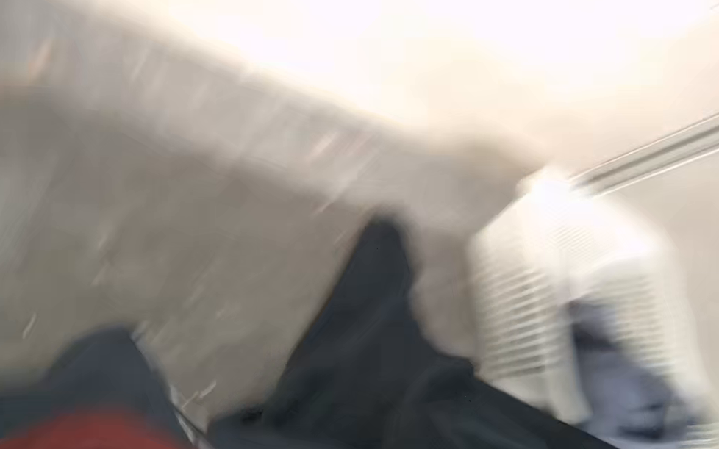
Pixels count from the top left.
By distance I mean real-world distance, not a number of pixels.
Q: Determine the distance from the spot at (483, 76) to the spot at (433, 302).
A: 9.8in
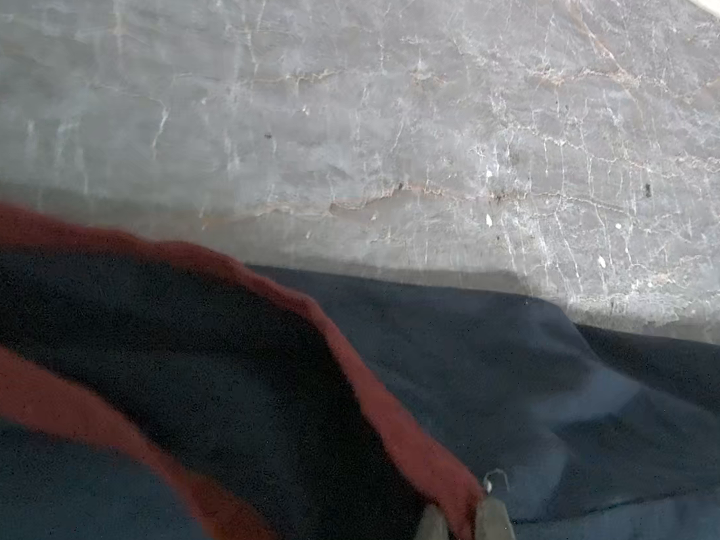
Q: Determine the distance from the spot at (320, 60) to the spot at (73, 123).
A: 3.9in
